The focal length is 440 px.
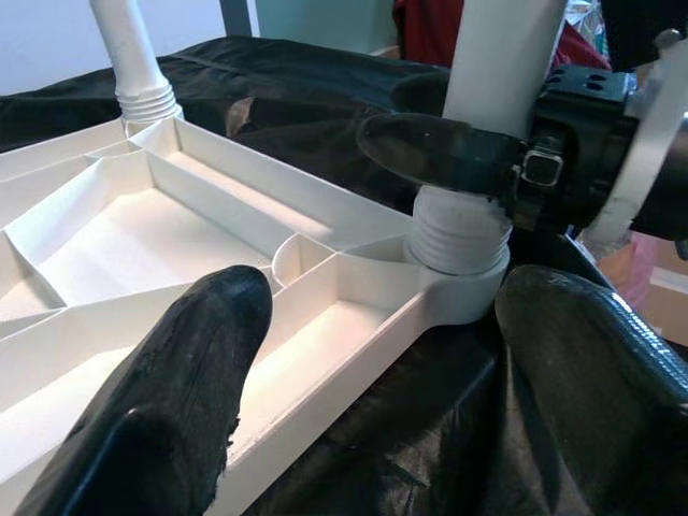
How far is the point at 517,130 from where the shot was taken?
16.7cm

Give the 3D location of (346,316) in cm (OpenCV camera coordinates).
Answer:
(0.0, 3.1, 22.2)

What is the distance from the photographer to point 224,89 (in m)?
0.477

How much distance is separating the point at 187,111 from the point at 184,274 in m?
0.261

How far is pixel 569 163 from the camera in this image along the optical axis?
15.4cm

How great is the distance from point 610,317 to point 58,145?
373 mm

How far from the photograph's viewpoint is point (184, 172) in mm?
301

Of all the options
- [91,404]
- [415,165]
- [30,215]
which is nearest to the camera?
[91,404]

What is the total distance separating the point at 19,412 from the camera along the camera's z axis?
18.2 centimetres

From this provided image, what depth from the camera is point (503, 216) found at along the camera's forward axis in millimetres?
188

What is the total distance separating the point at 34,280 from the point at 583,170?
277mm

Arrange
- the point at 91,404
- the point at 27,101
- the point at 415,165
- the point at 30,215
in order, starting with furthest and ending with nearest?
the point at 27,101 > the point at 30,215 > the point at 415,165 > the point at 91,404

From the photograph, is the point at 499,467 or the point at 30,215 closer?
the point at 499,467

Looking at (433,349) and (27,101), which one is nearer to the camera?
(433,349)

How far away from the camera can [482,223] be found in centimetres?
18.9

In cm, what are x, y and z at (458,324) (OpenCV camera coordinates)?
(5.7, 3.5, 22.4)

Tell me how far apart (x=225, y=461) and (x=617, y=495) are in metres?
0.064

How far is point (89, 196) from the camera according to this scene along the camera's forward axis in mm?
304

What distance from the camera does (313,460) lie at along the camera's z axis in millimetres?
174

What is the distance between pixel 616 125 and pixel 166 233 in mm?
253

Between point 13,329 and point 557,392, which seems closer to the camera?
point 557,392

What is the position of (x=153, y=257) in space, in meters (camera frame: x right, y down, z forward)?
(-0.119, 0.001, 0.267)

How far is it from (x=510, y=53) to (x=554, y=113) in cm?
2.6
